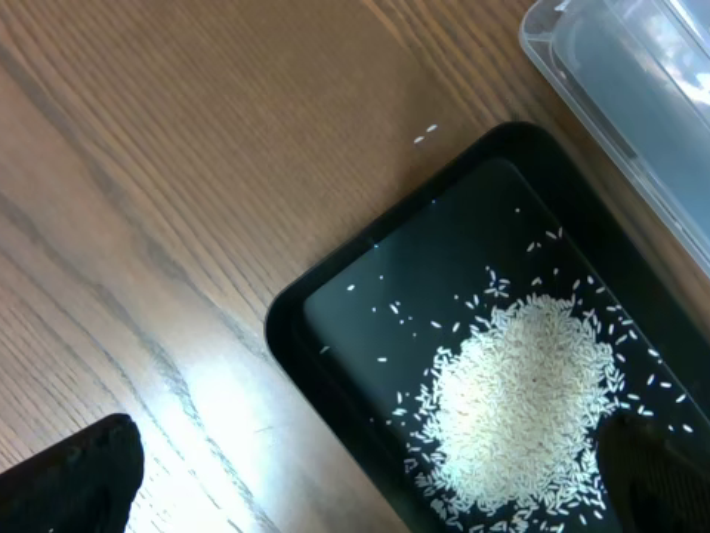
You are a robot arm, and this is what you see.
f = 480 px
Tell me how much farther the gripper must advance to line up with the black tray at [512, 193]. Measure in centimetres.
20.8
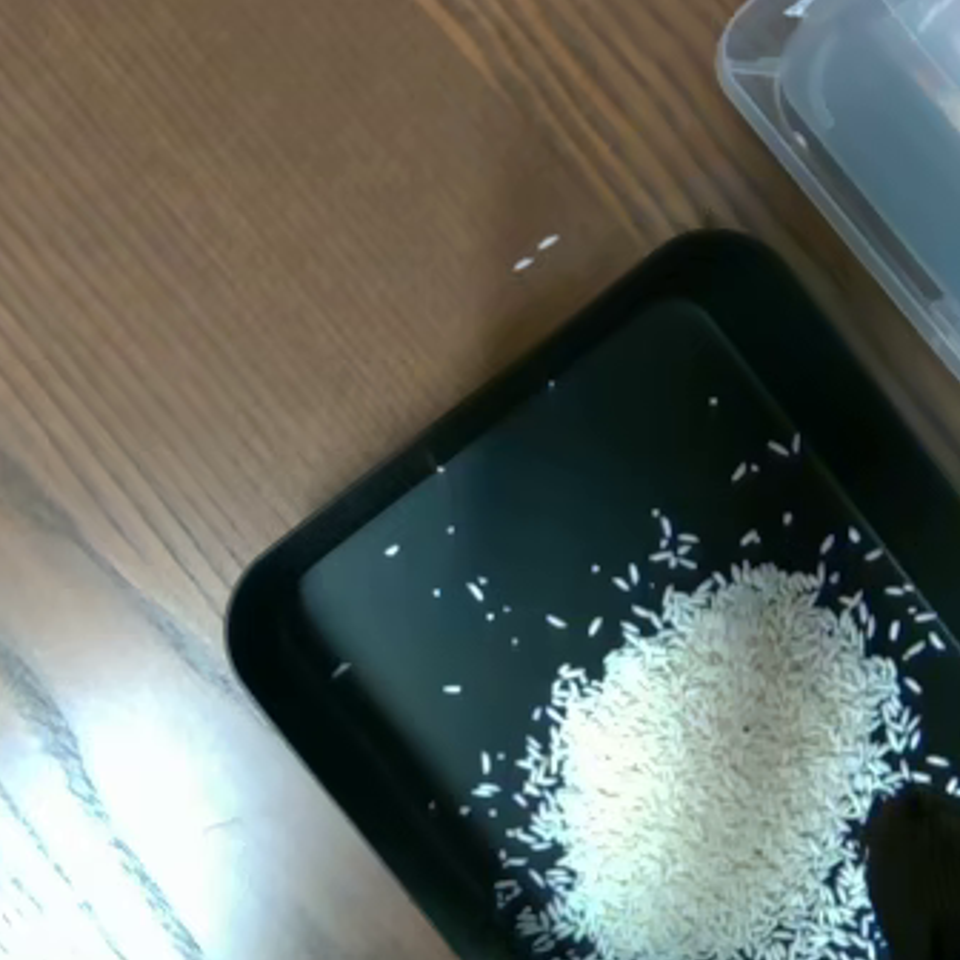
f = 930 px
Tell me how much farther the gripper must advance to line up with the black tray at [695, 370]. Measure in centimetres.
20.8
